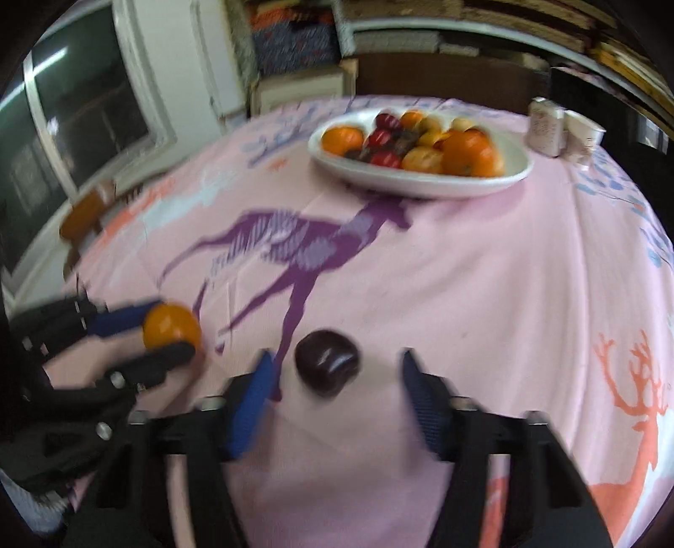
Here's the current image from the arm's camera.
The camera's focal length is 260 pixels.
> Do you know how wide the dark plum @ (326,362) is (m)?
Looks like 0.031m.
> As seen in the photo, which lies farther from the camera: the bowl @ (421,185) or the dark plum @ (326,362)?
The bowl, it's more distant.
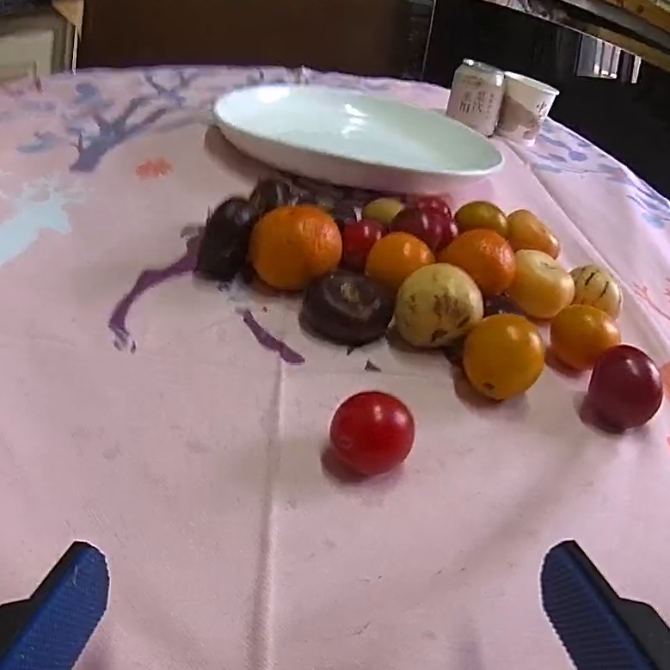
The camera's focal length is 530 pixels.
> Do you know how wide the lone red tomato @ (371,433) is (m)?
Looks like 0.031m.
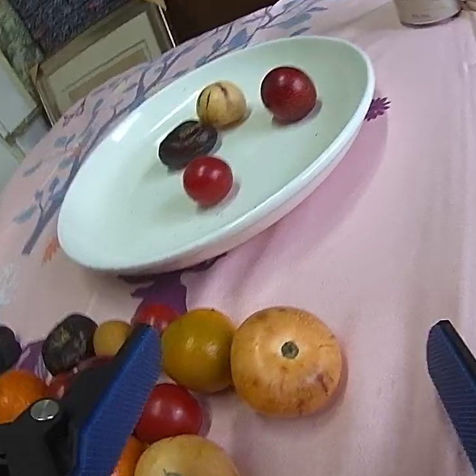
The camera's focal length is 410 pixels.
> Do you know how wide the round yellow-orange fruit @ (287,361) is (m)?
Looks like 0.042m.
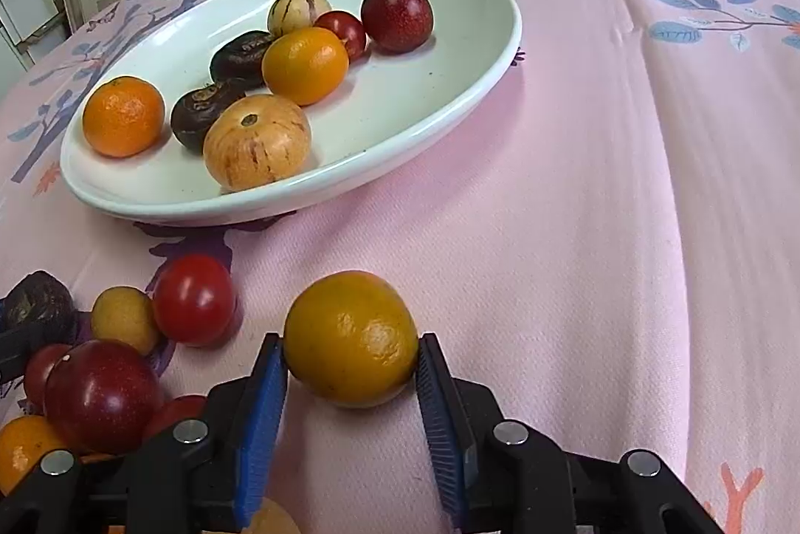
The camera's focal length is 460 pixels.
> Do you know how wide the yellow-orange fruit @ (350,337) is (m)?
Looks like 0.034m.
